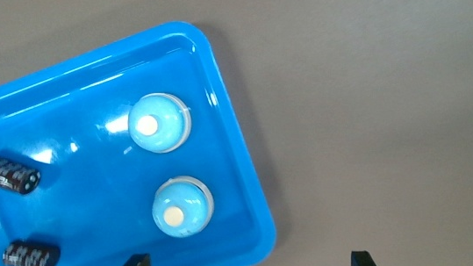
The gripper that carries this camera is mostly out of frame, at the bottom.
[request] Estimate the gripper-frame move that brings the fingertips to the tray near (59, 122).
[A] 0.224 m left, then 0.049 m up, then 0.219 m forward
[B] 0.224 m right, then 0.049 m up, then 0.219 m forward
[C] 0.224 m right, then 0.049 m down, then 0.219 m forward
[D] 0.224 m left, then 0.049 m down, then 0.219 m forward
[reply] A
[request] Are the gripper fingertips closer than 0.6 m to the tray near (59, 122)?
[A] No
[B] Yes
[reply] B
